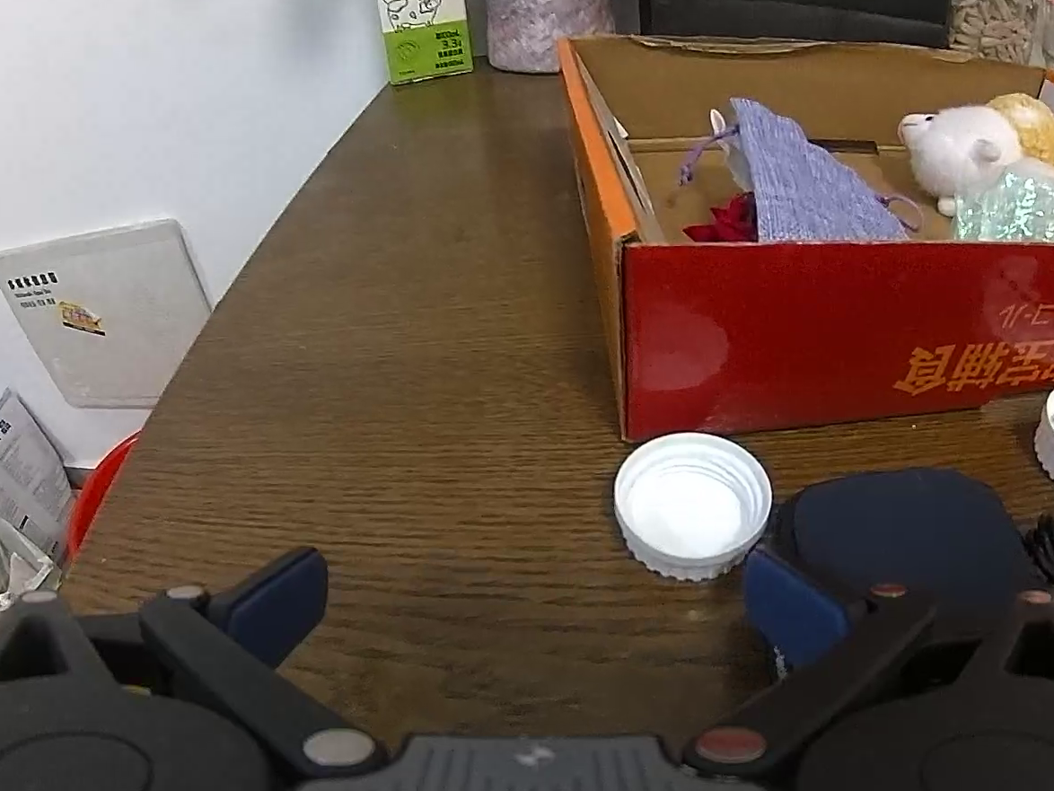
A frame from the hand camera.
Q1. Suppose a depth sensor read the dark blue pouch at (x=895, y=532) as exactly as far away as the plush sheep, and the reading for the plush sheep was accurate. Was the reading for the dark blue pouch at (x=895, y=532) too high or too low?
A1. too high

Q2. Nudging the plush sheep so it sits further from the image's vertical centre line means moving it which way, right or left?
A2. right

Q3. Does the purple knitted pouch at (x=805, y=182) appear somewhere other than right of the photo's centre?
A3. no

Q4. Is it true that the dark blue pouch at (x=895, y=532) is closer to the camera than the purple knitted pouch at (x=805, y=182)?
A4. yes

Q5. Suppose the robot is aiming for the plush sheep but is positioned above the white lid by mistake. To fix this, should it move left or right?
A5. right

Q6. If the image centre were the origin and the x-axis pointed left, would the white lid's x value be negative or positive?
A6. negative

